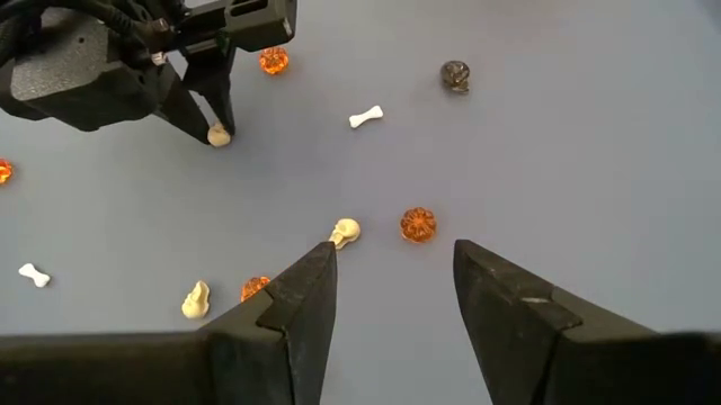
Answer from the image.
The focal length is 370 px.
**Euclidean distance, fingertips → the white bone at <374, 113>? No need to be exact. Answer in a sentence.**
I'd put it at 0.18 metres.

